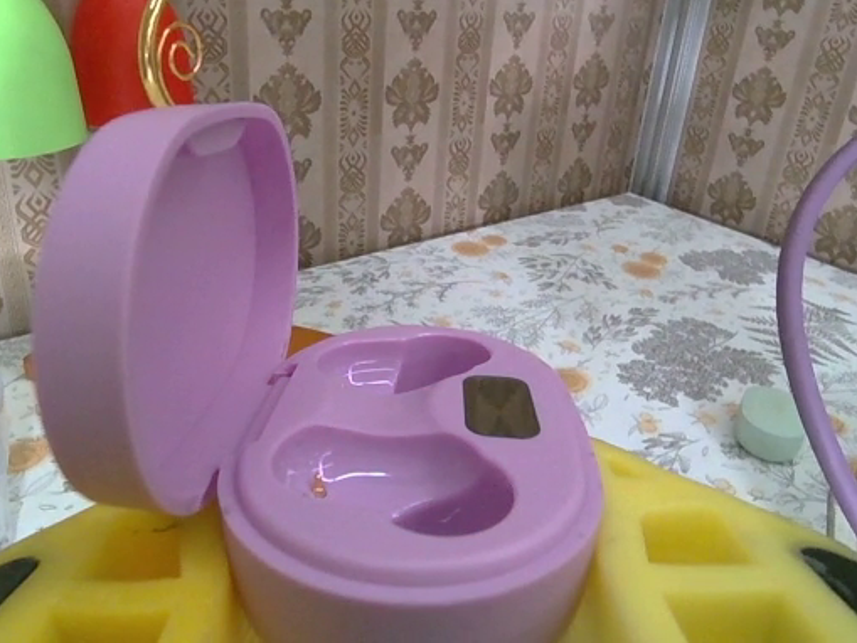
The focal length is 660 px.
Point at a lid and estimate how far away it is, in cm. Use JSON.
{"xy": [169, 271], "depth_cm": 7.6}
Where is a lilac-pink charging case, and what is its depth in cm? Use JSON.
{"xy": [404, 478], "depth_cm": 7.1}
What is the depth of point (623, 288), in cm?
65.3
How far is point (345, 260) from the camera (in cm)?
67.0
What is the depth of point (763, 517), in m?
0.067
